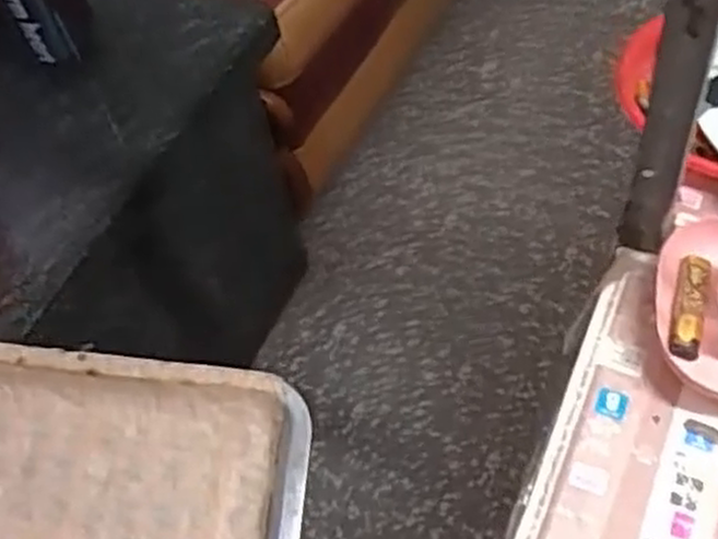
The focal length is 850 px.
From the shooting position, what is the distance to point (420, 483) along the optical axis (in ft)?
4.05

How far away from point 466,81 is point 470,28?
15.5 centimetres

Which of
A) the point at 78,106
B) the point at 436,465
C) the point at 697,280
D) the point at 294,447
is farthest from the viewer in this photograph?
the point at 436,465

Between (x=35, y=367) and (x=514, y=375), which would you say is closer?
(x=35, y=367)

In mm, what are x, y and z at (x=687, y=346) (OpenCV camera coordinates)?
(220, 51, 553)

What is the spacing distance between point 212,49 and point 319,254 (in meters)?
0.52

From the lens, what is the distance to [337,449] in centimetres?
128.8

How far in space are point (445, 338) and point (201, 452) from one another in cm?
88.8

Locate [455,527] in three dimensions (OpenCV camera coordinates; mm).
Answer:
(137, 361, 1189)

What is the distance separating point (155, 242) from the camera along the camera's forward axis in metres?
1.12

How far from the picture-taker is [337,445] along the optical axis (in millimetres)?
1293

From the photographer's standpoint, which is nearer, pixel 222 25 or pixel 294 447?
pixel 294 447

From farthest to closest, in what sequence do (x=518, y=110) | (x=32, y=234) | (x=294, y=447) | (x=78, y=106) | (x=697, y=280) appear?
(x=518, y=110)
(x=78, y=106)
(x=32, y=234)
(x=697, y=280)
(x=294, y=447)

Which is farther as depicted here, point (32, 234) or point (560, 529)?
point (32, 234)

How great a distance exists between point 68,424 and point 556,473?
0.980 ft

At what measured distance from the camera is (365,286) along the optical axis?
1.44m

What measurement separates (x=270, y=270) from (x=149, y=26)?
1.519 feet

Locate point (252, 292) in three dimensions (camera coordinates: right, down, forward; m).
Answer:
(-0.167, 0.036, 1.379)

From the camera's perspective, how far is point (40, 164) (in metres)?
1.00

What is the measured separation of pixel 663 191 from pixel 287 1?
0.75 metres

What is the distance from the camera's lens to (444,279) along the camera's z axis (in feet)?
4.68

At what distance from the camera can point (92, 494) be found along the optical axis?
1.644 feet

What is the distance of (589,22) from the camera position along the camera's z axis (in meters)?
1.77
